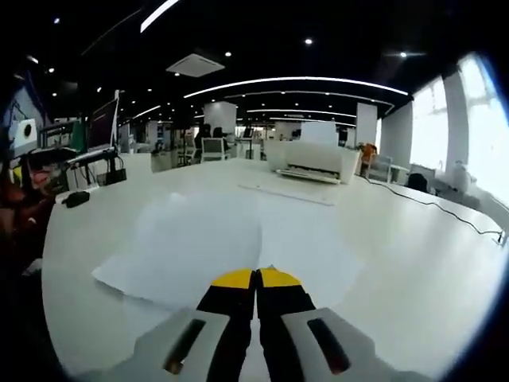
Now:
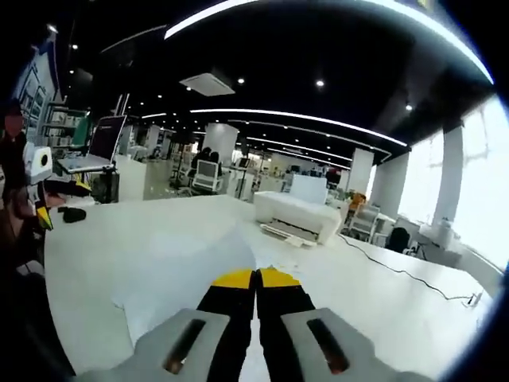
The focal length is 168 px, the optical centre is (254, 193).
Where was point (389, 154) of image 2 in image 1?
[392, 106]
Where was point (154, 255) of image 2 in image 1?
[162, 209]
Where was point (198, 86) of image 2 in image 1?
[186, 69]
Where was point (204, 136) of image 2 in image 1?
[203, 118]
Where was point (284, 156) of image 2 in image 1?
[287, 123]
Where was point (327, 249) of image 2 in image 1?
[351, 187]
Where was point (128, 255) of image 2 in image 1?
[133, 215]
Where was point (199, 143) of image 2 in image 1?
[199, 125]
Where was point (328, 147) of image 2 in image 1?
[330, 106]
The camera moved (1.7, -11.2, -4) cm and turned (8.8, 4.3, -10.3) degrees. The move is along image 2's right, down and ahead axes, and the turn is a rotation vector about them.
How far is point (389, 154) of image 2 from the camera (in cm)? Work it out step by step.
Match in image 1: (392, 106)
Lens distortion: too large to triangulate
Depth ≈ 423.6 cm
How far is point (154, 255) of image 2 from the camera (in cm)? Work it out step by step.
Match in image 1: (162, 209)
Lens distortion: too large to triangulate
Depth ≈ 35.4 cm
